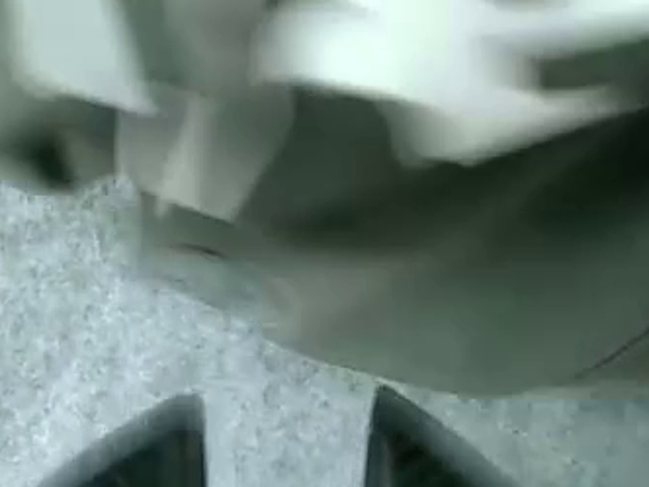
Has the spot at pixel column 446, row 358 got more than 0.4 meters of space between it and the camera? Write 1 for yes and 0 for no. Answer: 0
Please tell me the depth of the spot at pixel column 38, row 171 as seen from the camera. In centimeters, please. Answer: The camera is 19.4 centimeters from the spot at pixel column 38, row 171.
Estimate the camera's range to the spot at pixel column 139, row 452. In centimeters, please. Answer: The camera is 11.5 centimeters from the spot at pixel column 139, row 452.
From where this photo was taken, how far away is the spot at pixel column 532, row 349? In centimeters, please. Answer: 18.0 centimeters from the camera.
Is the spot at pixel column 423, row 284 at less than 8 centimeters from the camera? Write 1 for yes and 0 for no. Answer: 0
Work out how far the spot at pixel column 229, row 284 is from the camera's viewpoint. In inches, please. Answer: Maybe 7.9 inches.
